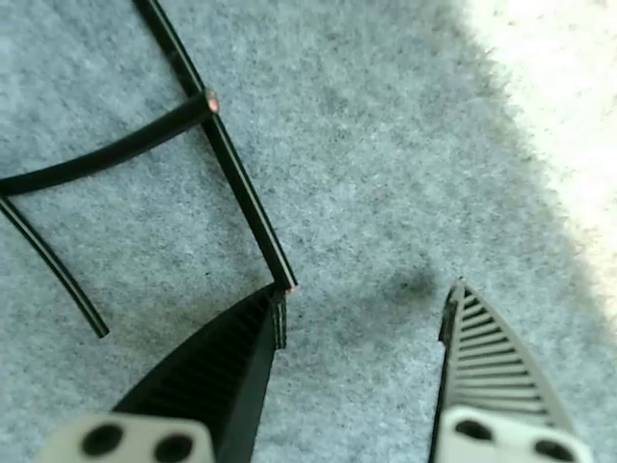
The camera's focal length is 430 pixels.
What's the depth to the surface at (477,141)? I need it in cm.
11.0 cm
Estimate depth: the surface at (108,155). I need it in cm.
10.9 cm
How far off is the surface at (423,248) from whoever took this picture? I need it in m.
0.125 m
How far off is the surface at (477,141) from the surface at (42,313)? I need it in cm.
14.4 cm
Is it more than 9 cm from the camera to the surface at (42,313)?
Yes
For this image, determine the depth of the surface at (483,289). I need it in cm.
13.1 cm
